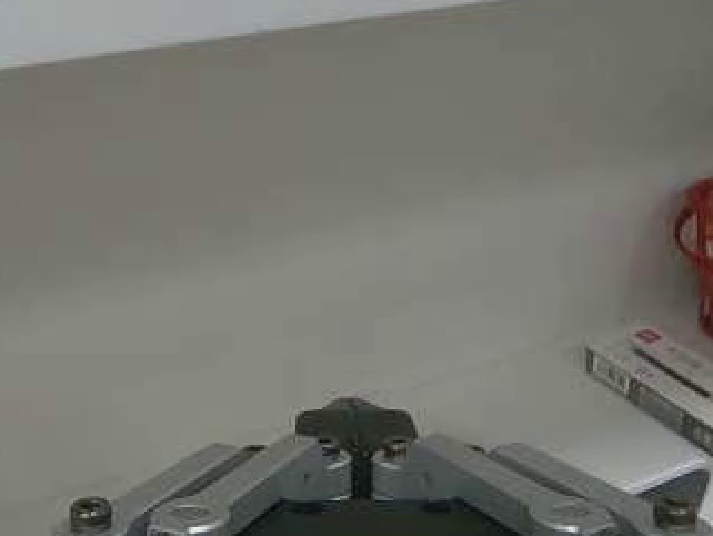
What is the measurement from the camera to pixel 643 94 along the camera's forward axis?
62.7 cm

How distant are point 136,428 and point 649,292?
0.42m

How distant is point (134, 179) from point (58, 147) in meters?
0.04

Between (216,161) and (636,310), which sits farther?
(636,310)

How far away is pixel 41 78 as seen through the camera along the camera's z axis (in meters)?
0.44

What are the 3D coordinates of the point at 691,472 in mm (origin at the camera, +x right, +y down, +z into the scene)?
(207, 126, 560)

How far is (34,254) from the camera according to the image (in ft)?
1.55

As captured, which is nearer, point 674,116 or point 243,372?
point 243,372

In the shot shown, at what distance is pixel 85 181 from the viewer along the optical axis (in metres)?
0.47

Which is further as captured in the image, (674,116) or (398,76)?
(674,116)

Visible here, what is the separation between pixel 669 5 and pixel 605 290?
8.57 inches

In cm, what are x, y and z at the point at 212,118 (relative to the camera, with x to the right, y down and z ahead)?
(-8.1, -8.4, 48.8)

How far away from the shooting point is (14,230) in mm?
463

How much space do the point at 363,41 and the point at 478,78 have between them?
89mm

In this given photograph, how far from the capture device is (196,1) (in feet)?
0.71

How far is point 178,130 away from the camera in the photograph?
0.48m

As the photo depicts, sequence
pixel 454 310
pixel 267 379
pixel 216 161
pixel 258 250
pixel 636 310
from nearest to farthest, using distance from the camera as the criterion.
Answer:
pixel 216 161 < pixel 258 250 < pixel 267 379 < pixel 454 310 < pixel 636 310

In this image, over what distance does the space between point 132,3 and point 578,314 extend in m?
0.54

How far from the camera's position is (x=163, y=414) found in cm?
55.6

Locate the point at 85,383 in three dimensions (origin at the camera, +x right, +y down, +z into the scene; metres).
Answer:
(-0.163, 0.069, 0.522)

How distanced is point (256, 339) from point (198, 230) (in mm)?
89

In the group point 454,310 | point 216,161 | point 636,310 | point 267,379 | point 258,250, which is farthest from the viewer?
point 636,310

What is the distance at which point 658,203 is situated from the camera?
681 mm
